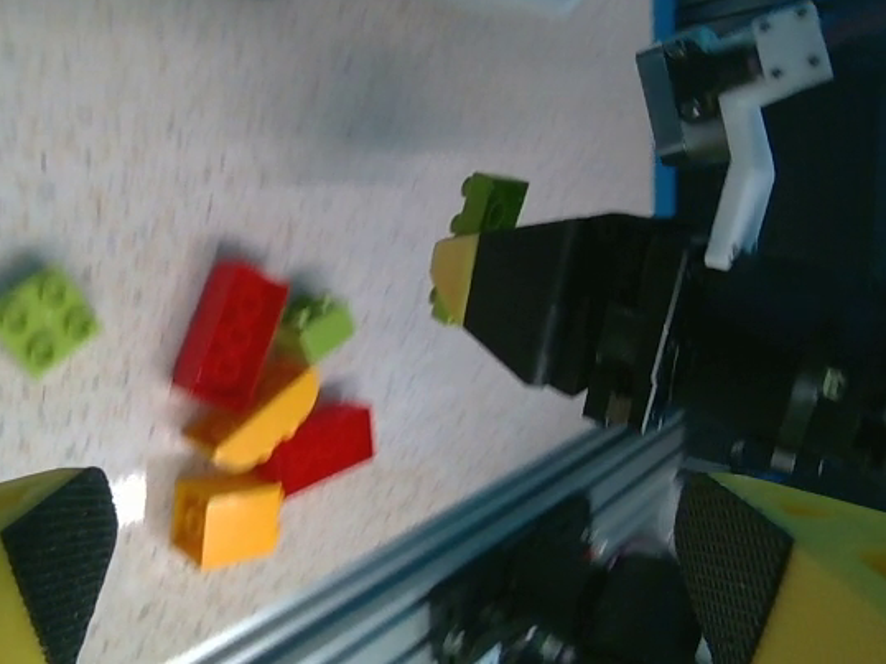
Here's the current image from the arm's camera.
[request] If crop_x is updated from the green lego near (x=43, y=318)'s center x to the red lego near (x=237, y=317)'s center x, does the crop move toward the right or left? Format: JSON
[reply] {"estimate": "right"}
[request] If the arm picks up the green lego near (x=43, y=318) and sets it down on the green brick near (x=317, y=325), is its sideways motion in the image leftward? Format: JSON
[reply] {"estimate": "no"}
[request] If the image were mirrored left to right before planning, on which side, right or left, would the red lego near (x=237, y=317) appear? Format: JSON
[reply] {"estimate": "right"}
